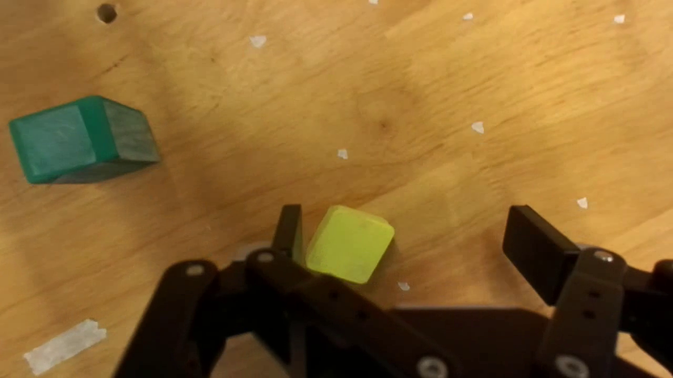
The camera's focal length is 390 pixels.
Which sits further from the lens, the spot at (471, 189) or the spot at (149, 361)?
The spot at (471, 189)
What's the range from the camera to the spot at (102, 56)?
19.3 centimeters
Tell me how far into the scene the spot at (318, 106) sits, measured from the camera.
19.7 centimeters
please estimate depth for the spot at (309, 39)
19.7 centimeters
From the camera's point of view, is the spot at (417, 188) more than 10 centimeters away? True or false?
True
What's the z-distance of the spot at (464, 185) from the camera?
20.0 centimeters
Estimate, in the real 3D scene, the distance from the spot at (464, 185) to the spot at (102, 56).
19.4 centimeters
